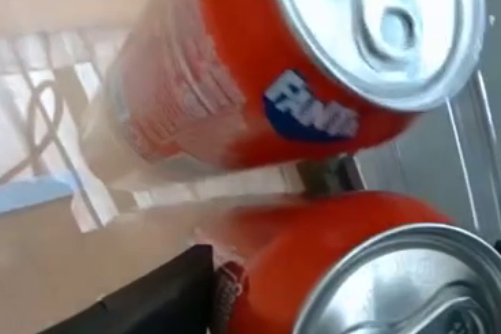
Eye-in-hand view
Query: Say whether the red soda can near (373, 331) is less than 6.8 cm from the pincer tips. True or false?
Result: True.
